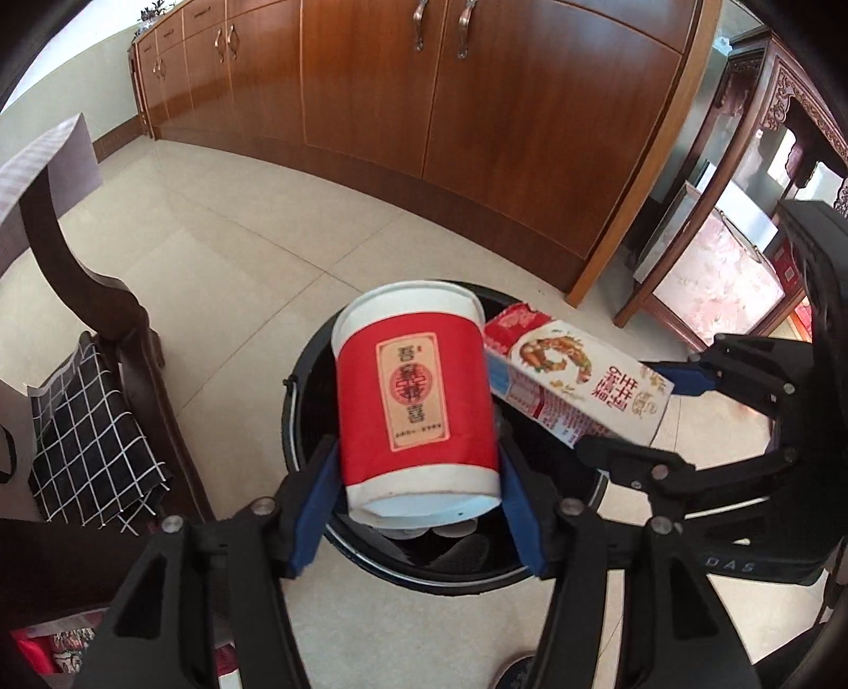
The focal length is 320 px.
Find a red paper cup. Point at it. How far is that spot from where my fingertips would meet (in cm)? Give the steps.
Where the fingertips would meet: pixel (413, 446), depth ~ 13.1 cm
Red paper cup: pixel (419, 450), depth ~ 9.2 cm
Ahead = object depth - fingertip depth = 9.2 - 13.1 = -3.9 cm
Right of the fingertips ~ 0.2 cm
Down from the fingertips ~ -0.9 cm
Straight-line distance = sqrt(ahead**2 + right**2 + down**2) = sqrt((-3.9)**2 + 0.2**2 + (-0.9)**2) = 4.0 cm
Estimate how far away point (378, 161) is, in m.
0.65
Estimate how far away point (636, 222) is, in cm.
73.6
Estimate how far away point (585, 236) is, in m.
0.51
